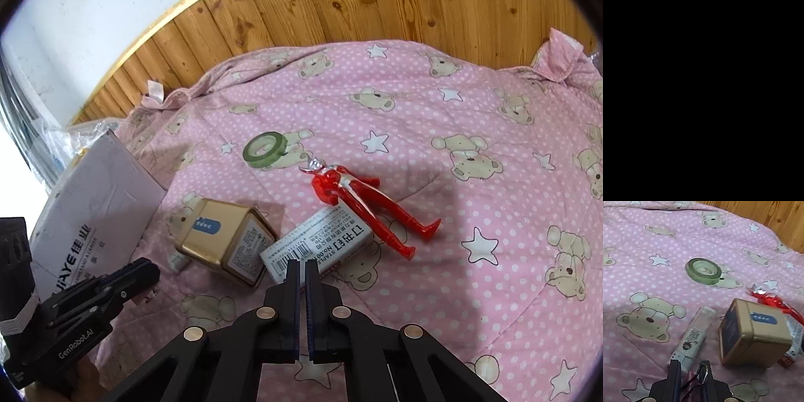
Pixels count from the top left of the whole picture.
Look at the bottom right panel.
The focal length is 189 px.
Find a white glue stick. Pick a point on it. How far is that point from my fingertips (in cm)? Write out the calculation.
Where the fingertips would meet: pixel (688, 365), depth: about 13.1 cm
White glue stick: pixel (694, 337), depth: about 17.0 cm
Forward = object depth - fingertip depth = 17.0 - 13.1 = 3.9 cm
Right of the fingertips: about 0.5 cm
Down from the fingertips: about -1.6 cm
Straight-line distance = sqrt(forward^2 + right^2 + down^2) = sqrt(3.9^2 + 0.5^2 + (-1.6)^2) = 4.2 cm
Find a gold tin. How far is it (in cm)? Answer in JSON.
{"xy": [753, 336], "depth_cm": 14.0}
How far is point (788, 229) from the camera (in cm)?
40.7
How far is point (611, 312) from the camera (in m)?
0.18
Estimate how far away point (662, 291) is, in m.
0.21
